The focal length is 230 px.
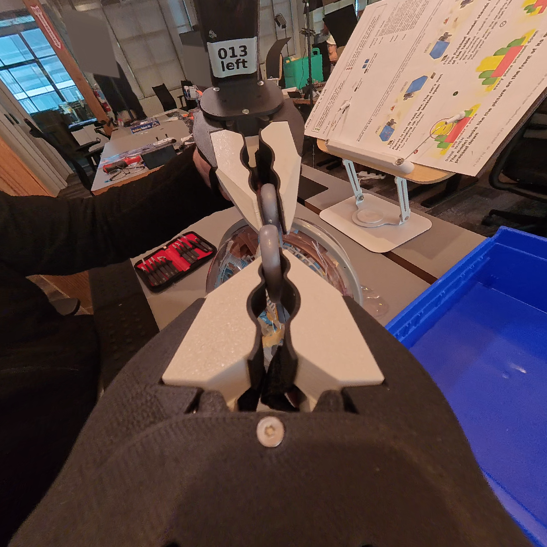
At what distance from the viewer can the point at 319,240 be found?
21.1 centimetres

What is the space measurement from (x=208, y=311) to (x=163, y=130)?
77.53 inches

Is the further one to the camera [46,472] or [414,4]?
[414,4]

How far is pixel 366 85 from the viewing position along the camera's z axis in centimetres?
47.0

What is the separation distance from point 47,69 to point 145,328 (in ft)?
22.595

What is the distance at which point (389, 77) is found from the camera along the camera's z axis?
0.432 metres

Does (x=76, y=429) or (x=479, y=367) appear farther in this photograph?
(x=76, y=429)

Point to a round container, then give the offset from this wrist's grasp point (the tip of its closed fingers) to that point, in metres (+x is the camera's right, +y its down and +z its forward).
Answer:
[340, 260], offset (0.061, 0.003, 0.058)

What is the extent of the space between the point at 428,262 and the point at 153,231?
490 mm

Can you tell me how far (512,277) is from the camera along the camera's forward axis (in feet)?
1.124

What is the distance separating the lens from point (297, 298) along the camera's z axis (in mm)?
94

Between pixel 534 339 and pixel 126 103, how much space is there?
4570mm

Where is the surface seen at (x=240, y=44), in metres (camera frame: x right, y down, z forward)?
(-0.026, -0.181, 0.181)

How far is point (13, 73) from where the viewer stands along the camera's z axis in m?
4.205

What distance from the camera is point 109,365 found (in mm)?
384

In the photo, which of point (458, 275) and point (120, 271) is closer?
point (458, 275)

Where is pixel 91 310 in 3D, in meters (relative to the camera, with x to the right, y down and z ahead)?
(-0.799, 0.163, 1.006)

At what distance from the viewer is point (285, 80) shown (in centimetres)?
295.7
